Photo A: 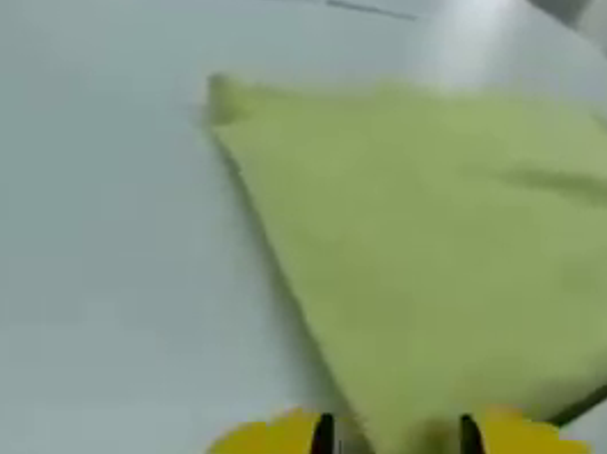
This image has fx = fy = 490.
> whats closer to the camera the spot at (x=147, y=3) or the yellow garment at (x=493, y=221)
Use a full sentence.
Of the spot at (x=147, y=3) and the yellow garment at (x=493, y=221), nearest the camera position is the yellow garment at (x=493, y=221).
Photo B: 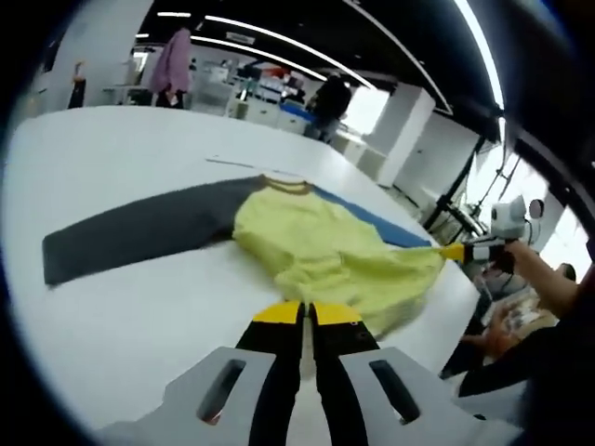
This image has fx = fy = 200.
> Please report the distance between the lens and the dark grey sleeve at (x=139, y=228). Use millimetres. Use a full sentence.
The distance from the camera to the dark grey sleeve at (x=139, y=228) is 193 millimetres.
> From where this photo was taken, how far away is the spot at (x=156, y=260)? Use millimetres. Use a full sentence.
From where the picture was taken, the spot at (x=156, y=260) is about 176 millimetres away.
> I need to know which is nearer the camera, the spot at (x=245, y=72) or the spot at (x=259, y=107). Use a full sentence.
Of the spot at (x=245, y=72) and the spot at (x=259, y=107), the one in front from the camera's view is the spot at (x=259, y=107).
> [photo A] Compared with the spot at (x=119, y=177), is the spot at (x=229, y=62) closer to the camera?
no
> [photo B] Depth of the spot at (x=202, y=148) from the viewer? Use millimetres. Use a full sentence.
From where the picture was taken, the spot at (x=202, y=148) is about 466 millimetres away.
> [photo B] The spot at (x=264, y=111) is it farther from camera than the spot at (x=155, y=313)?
yes
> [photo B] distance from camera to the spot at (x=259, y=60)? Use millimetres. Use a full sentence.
The spot at (x=259, y=60) has a depth from the camera of 4106 millimetres.
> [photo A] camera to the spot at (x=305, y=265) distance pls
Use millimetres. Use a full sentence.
Measured from the camera, the spot at (x=305, y=265) is 177 millimetres away.
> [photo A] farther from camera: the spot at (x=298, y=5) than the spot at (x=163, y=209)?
yes
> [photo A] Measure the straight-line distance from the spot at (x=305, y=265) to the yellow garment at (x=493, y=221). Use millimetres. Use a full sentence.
A straight line from the spot at (x=305, y=265) to the yellow garment at (x=493, y=221) would be 97 millimetres long.
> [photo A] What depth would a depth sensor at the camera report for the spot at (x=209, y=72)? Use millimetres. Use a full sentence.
Measured from the camera, the spot at (x=209, y=72) is 281 millimetres away.
